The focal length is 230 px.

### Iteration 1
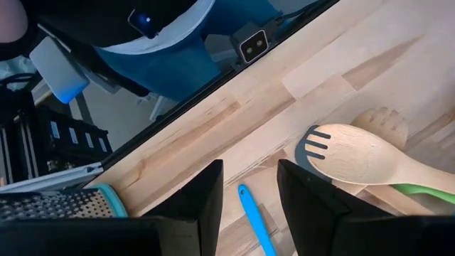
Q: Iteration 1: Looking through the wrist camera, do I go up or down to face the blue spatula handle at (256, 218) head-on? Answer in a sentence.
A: Camera frame says down.
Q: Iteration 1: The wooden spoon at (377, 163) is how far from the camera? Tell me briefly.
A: Somewhere near 9.7 inches.

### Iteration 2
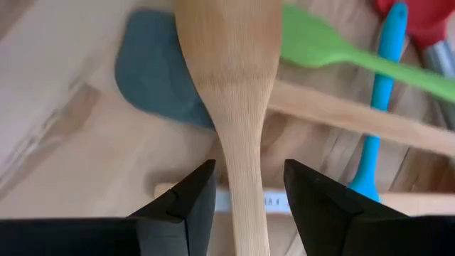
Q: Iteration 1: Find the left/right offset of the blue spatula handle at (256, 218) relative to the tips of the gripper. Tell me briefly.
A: 0.8 inches right.
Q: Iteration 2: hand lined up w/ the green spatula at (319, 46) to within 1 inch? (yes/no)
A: No.
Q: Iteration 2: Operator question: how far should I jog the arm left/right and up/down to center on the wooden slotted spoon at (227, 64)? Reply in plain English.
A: 0.5 inches left and 1.7 inches up in the end effector's frame.
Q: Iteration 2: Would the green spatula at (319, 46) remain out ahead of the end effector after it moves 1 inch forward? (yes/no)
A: Yes.
